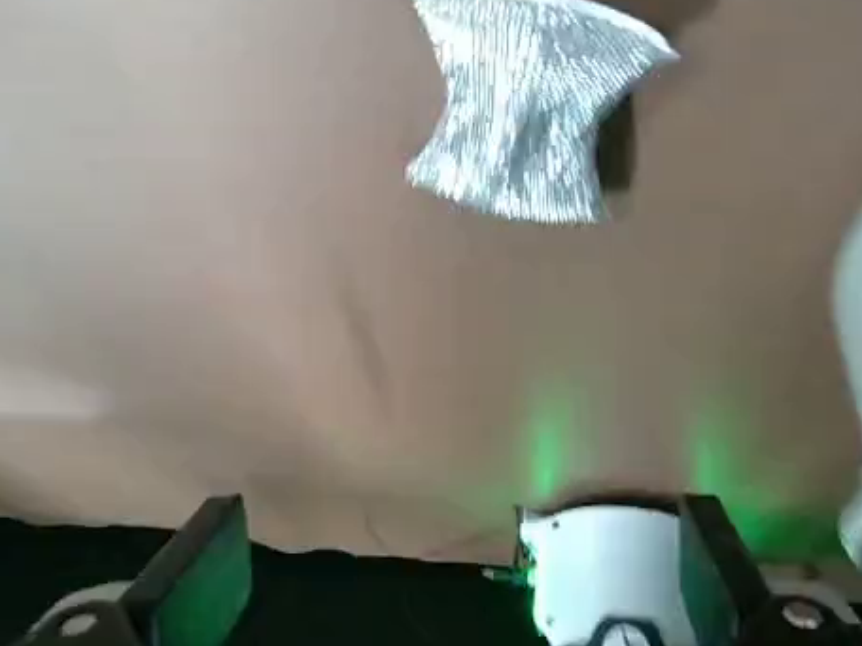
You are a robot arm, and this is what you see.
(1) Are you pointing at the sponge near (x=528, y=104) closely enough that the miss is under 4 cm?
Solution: nope
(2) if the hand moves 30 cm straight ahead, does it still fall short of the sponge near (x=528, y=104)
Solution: nope
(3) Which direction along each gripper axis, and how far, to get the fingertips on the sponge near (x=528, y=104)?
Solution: right by 1.5 cm; up by 9.3 cm; forward by 13.1 cm
